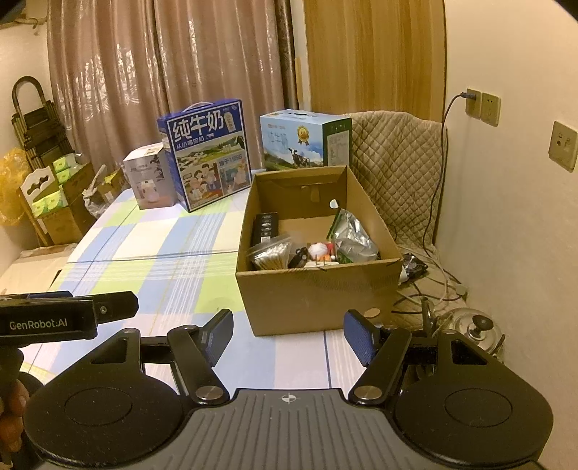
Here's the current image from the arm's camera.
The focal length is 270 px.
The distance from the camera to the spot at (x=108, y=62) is 48.0 inches.
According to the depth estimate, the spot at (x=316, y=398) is 2.2 inches from the camera.
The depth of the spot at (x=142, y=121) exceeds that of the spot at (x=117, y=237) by 33.6 inches.
